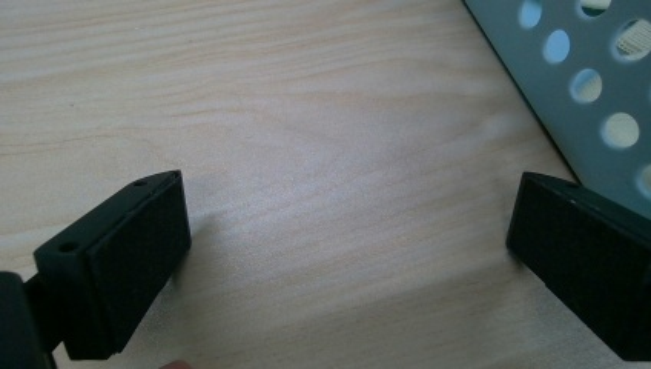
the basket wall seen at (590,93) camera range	107 mm
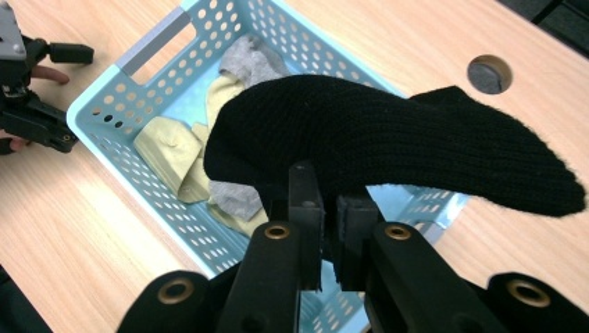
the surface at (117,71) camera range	266 mm
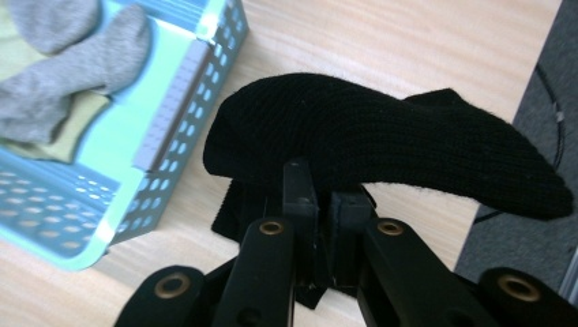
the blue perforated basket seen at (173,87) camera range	164 mm
